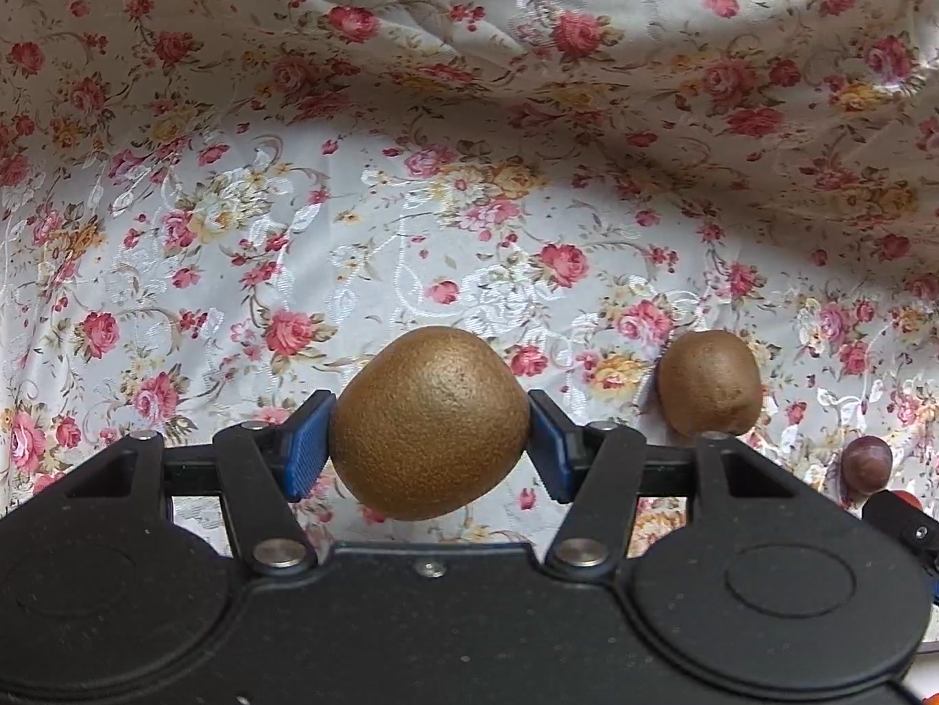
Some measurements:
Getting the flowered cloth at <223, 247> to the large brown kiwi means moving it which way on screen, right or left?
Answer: right
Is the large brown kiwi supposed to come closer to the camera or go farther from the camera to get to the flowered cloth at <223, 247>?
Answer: farther
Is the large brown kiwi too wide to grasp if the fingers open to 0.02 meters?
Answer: yes
